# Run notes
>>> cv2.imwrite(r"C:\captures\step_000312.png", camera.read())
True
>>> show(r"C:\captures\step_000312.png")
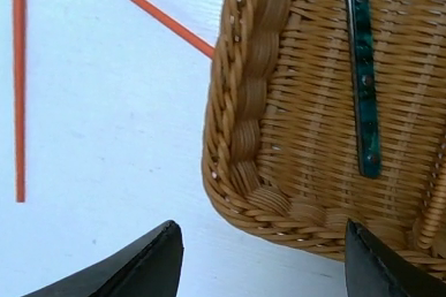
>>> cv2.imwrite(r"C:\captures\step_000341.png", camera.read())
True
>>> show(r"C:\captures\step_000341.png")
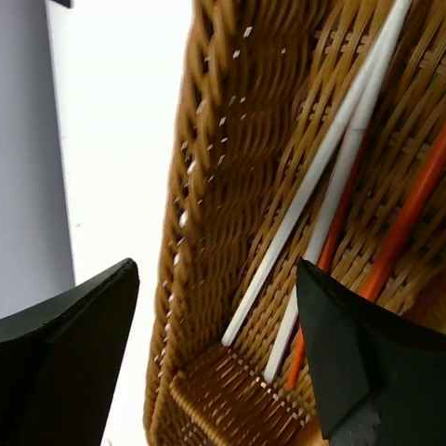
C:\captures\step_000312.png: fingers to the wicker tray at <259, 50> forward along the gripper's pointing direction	13 cm
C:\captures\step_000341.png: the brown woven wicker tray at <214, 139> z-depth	13 cm
